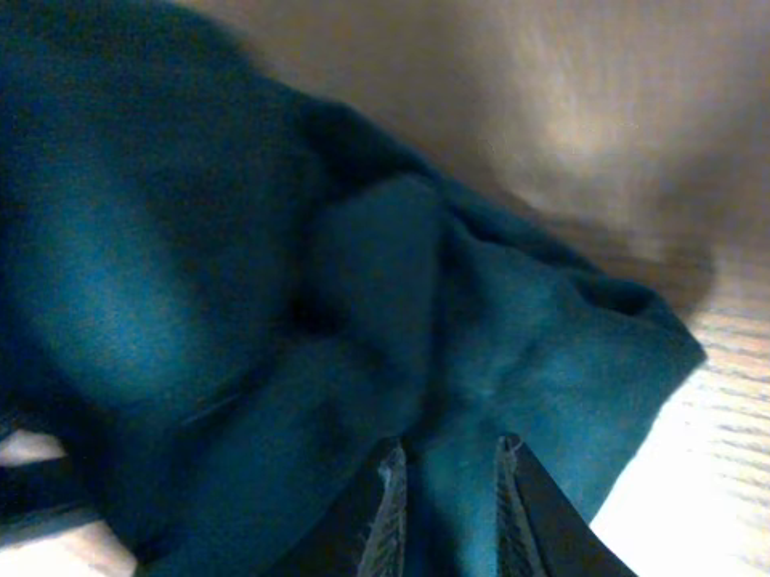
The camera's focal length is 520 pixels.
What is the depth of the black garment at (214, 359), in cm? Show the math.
Physical size: about 13.2 cm
Edge pixels: (112, 527), (361, 118)
Apparent size = sqrt((361 - 112)^2 + (527 - 118)^2) = 479 px
Distance from the camera = focal length * physical size / apparent size = 520 * 13.2 / 479 = 14.3 cm
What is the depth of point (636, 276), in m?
0.151
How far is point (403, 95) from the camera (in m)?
0.168
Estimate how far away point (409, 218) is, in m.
0.154
